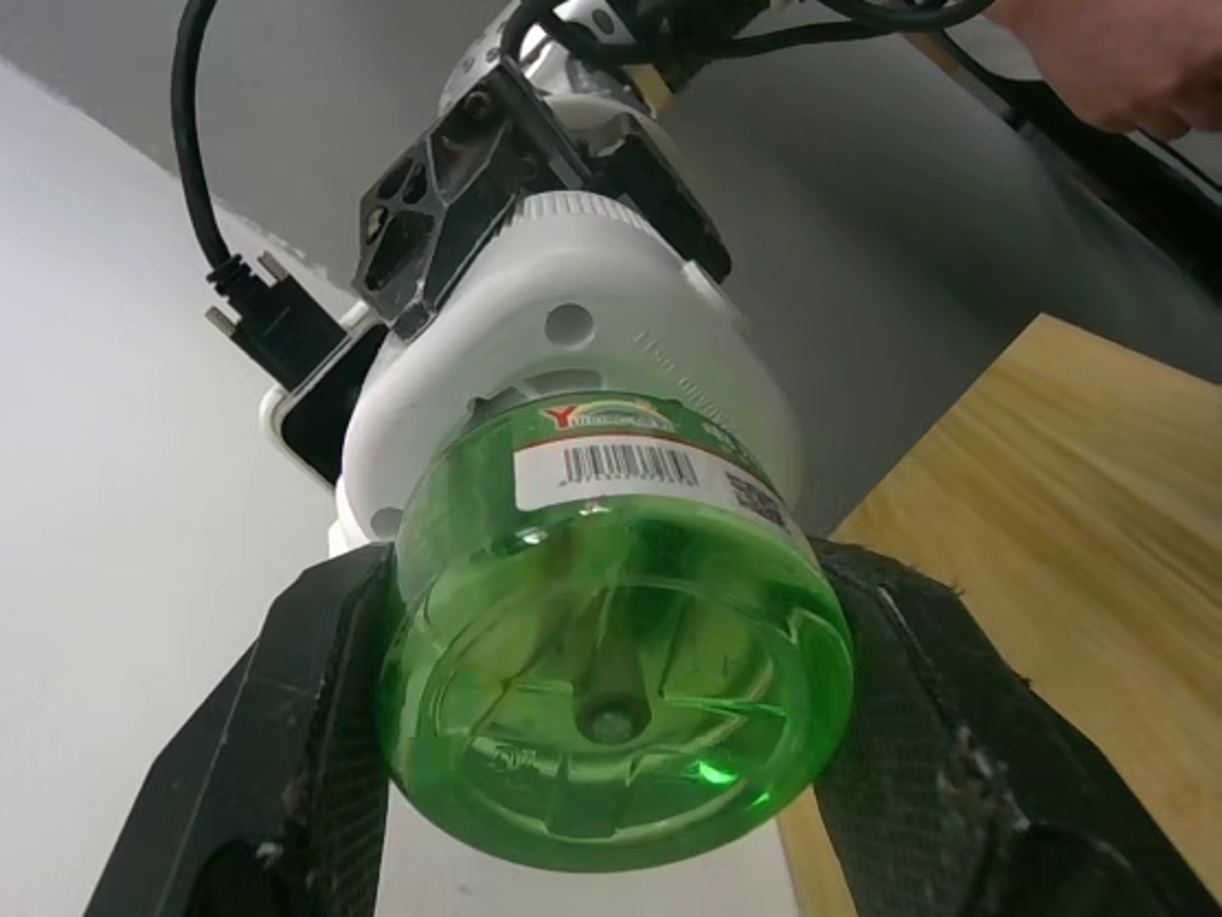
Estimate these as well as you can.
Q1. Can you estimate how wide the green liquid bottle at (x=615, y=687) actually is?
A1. Somewhere near 0.038 m.

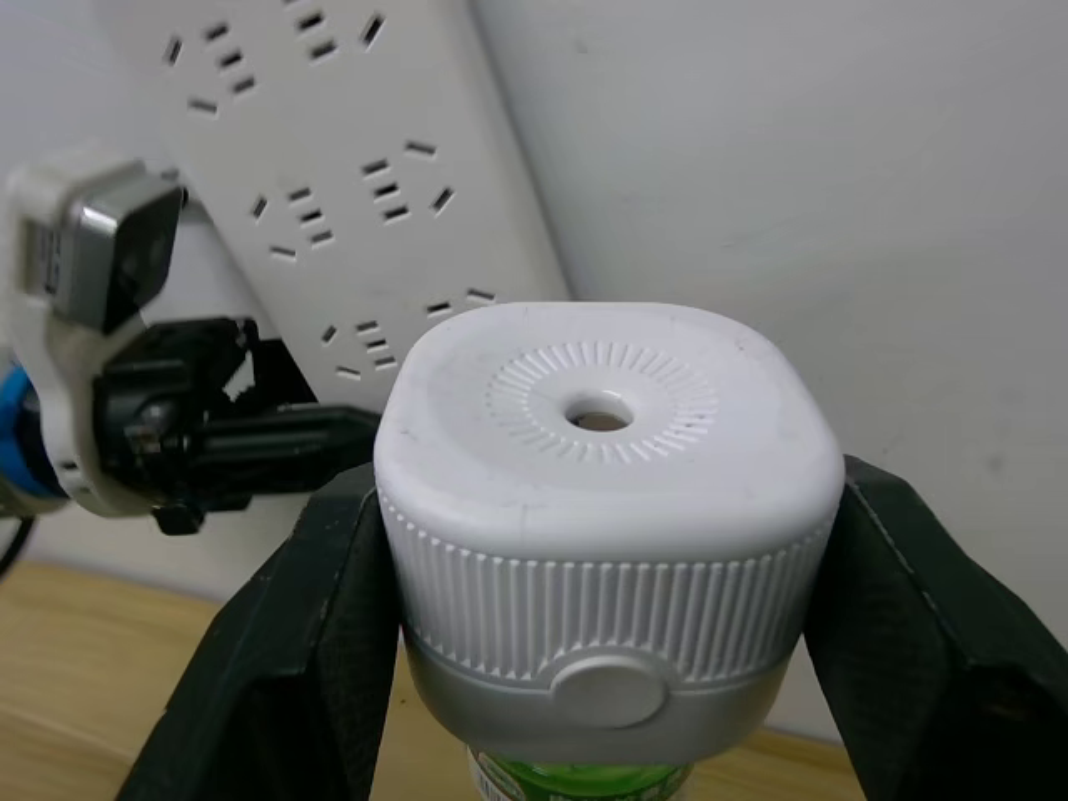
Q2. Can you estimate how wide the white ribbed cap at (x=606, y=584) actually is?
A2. Somewhere near 0.048 m.

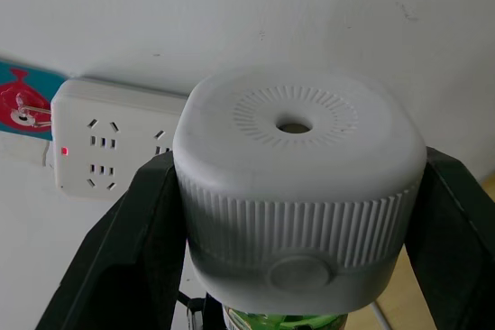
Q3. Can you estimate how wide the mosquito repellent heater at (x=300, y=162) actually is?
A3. Somewhere near 0.049 m.

